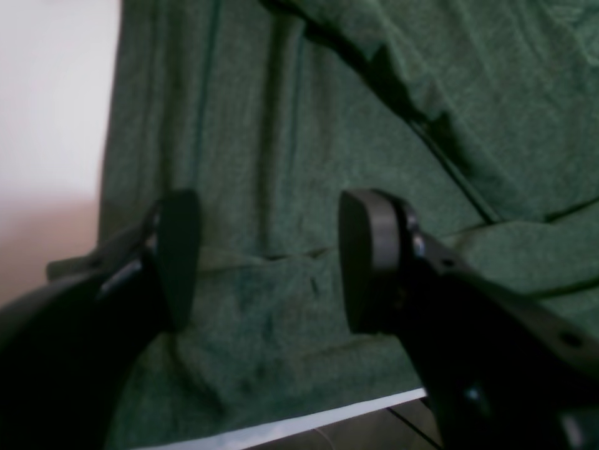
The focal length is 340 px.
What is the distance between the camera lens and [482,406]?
0.220ft

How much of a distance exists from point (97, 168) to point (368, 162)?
13.0cm

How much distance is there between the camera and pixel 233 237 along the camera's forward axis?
162mm

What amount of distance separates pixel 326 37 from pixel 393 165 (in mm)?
71

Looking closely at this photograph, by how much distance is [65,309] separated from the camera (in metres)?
0.06

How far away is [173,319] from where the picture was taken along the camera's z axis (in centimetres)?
9.0

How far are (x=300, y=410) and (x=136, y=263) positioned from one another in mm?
140

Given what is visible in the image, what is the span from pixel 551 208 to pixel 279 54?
0.18 metres

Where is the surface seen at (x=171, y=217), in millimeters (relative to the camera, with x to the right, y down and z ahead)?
(-35, -2, 90)

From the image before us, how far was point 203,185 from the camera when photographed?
0.15 meters

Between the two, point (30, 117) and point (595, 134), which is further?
point (595, 134)

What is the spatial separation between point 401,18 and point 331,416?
0.21m

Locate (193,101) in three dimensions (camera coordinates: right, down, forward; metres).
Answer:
(-0.048, -0.055, 0.149)

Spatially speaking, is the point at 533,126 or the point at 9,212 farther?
the point at 533,126

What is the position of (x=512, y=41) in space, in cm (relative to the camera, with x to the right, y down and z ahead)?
(11.7, -10.1, 19.5)

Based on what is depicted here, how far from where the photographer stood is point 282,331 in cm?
17.1

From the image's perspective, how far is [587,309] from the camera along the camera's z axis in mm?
210

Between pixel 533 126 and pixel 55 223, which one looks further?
pixel 533 126

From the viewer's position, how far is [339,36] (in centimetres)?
15.8

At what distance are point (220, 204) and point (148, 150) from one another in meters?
0.04

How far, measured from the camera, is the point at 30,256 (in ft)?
0.48
